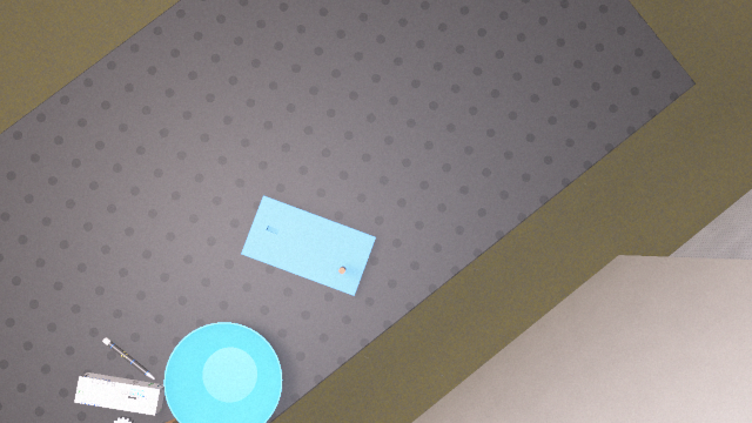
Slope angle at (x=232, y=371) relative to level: 0°
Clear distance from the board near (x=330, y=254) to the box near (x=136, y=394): 213 mm
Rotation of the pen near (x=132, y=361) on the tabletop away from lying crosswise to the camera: 38°
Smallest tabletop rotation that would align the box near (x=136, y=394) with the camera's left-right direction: 9°
